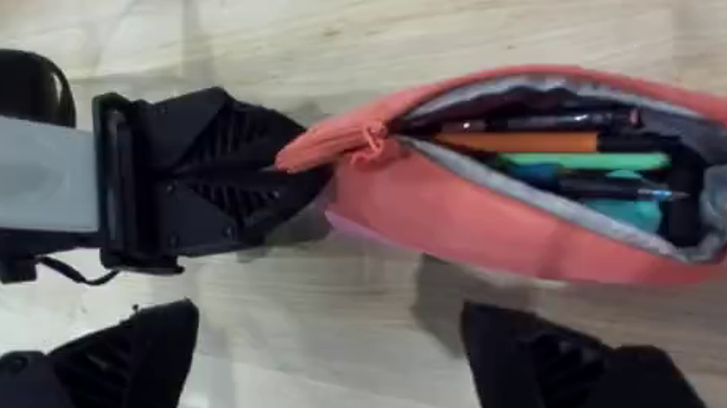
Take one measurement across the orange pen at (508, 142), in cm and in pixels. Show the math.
Actual size ≈ 7.4 cm
Edges: (440, 142), (596, 142)
Size in the image = 596 - 440 = 156 px
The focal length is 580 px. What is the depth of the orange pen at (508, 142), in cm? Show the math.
Distance = focal length × actual size / size in the image = 580 × 7.4 / 156 = 27.5 cm
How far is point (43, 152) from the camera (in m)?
0.309
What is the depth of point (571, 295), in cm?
31.8
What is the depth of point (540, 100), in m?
0.258
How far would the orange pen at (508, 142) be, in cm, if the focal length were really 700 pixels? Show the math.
Distance = focal length × actual size / size in the image = 700 × 7.4 / 156 = 33.2 cm
